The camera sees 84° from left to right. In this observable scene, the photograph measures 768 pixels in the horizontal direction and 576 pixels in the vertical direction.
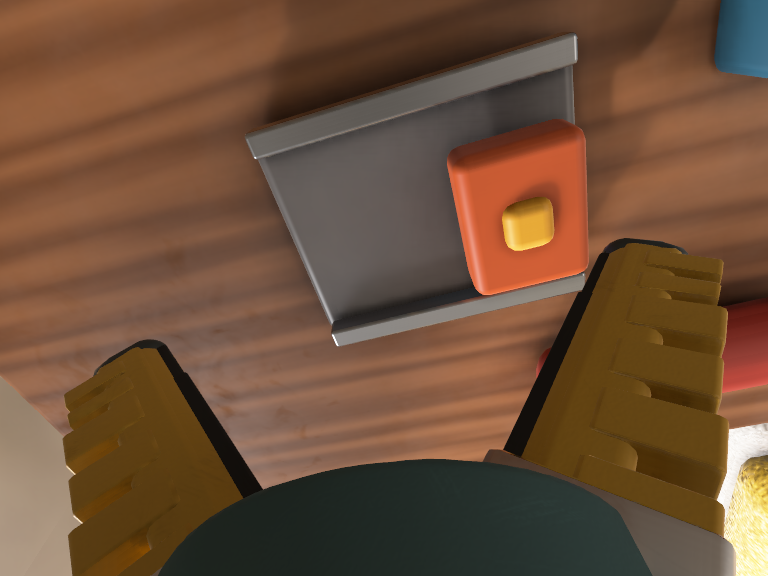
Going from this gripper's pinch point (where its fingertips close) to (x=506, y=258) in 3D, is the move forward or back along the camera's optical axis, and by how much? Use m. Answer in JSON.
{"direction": "forward", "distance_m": 0.130}

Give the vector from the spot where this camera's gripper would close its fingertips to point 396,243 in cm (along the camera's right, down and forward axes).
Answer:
(0.9, -4.5, 18.2)

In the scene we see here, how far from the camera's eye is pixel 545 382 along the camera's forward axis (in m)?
0.073

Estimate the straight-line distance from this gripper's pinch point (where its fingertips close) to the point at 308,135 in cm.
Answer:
16.8

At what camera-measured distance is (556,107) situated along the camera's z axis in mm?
254

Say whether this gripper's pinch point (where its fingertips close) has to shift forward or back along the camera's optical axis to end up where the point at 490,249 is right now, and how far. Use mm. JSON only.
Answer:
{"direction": "forward", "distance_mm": 127}

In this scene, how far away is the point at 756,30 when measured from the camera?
0.742 feet

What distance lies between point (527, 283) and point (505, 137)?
8.7 cm

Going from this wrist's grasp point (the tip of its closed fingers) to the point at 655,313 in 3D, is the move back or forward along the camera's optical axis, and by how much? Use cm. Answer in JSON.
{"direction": "back", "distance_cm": 4.0}

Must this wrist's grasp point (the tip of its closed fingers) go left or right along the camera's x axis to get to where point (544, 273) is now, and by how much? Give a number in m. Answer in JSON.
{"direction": "right", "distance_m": 0.096}

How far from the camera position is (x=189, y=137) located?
284 millimetres

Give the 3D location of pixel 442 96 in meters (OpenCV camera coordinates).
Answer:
(0.032, -0.106, 0.234)

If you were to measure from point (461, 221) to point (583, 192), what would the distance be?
6.6 centimetres

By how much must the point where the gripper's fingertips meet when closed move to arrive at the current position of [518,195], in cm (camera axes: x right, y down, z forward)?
(7.2, -6.3, 11.0)

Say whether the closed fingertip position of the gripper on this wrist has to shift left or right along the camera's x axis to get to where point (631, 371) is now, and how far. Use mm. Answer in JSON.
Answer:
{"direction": "right", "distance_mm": 39}

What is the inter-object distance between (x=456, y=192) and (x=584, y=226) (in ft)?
0.248

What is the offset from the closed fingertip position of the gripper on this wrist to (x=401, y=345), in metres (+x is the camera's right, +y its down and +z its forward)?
(0.016, 0.039, 0.264)

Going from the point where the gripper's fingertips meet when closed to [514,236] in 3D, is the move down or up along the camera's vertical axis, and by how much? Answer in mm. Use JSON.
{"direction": "up", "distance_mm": 42}

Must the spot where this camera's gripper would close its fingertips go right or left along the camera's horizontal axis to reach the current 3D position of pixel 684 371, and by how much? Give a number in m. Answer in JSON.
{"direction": "right", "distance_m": 0.046}

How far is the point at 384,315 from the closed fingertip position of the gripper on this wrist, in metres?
0.202
